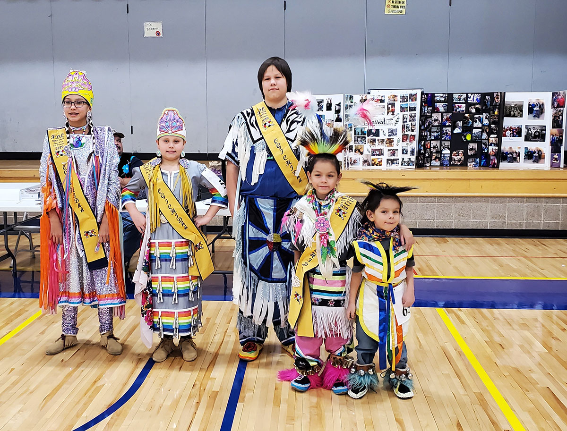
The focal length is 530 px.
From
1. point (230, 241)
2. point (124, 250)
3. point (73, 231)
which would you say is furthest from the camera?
point (230, 241)

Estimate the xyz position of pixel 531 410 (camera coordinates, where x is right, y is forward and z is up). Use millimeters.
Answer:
(1057, 2279, -832)

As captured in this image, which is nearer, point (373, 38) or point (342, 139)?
point (342, 139)

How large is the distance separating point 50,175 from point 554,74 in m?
6.67

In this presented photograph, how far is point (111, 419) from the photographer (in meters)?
2.21

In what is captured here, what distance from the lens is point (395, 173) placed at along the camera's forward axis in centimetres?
584

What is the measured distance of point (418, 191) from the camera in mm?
5754

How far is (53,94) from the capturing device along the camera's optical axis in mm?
7562

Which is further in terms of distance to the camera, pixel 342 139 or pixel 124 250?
pixel 124 250

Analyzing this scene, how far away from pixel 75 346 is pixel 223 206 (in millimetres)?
1161

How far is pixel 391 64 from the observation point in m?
7.20

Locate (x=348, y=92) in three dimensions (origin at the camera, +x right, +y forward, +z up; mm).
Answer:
(895, 7305, 1679)

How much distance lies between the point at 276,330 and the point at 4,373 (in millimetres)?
1357

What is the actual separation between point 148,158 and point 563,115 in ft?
17.4

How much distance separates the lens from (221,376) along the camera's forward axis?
2.61 m

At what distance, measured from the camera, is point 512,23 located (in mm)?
6977

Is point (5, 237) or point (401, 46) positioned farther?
point (401, 46)

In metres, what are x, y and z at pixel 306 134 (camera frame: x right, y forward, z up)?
(0.10, 2.34, 0.35)

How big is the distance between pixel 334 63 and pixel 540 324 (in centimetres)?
489

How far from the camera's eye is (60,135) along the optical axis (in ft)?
8.98

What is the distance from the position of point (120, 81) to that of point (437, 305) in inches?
223

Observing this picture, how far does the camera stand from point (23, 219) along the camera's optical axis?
6164 millimetres

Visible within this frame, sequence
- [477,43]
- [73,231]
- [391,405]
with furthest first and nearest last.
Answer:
[477,43] > [73,231] > [391,405]
